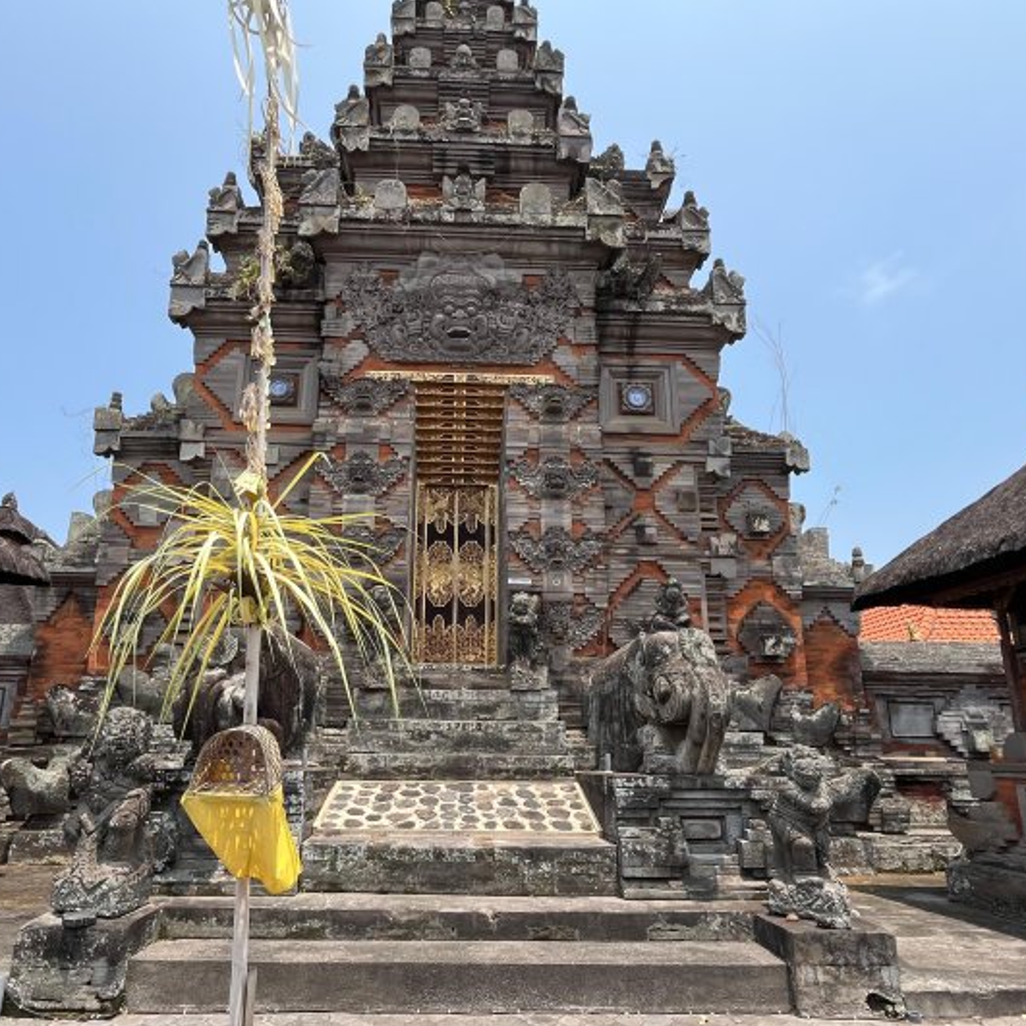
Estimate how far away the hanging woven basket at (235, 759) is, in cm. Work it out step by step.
Edges: (193, 768), (283, 767)
Physical size ~ 37.6 cm
Apparent size = sqrt((283 - 193)**2 + (768 - 767)**2) = 90 px
Focal length ~ 720 px
Distance from the camera = focal length * physical size / apparent size = 720 * 37.6 / 90 = 300.8 cm
